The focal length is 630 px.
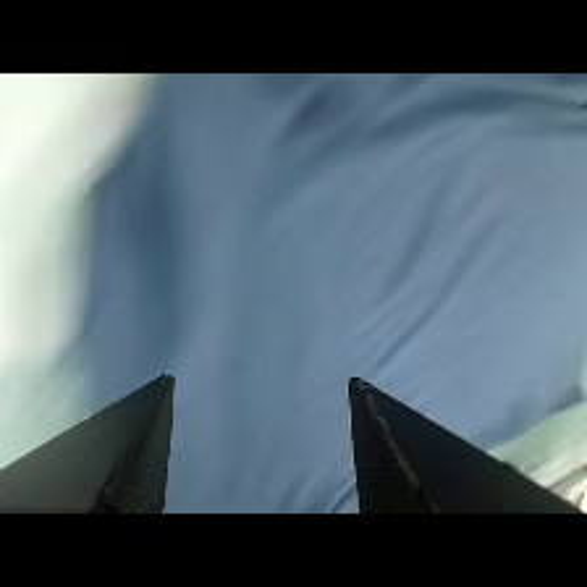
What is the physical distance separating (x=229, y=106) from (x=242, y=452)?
19.6 cm

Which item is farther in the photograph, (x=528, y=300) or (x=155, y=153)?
(x=528, y=300)

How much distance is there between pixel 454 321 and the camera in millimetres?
471

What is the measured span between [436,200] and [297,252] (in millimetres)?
117

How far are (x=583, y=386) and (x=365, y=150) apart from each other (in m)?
0.48

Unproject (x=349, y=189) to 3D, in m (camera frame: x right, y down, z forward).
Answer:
(0.042, -0.063, 0.349)

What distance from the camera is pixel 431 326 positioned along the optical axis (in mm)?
453

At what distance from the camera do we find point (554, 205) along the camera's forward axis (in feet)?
1.65

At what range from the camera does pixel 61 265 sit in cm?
25.6

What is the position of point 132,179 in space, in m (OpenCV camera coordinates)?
(-0.059, -0.052, 0.263)

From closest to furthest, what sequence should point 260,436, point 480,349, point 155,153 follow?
point 155,153 < point 260,436 < point 480,349

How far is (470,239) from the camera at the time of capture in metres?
0.45

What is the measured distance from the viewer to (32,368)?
0.866 feet

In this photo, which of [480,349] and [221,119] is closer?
[221,119]

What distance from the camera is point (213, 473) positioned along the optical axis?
1.183 ft

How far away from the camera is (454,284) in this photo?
17.84 inches

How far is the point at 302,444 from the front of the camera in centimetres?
40.5

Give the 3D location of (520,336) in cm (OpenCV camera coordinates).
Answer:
(21.5, 2.9, 54.8)

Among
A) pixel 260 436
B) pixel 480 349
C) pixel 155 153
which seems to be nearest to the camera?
pixel 155 153

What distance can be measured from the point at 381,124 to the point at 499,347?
0.863 ft

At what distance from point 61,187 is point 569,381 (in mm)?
581

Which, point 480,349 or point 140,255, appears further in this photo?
point 480,349

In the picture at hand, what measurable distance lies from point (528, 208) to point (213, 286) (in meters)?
0.29
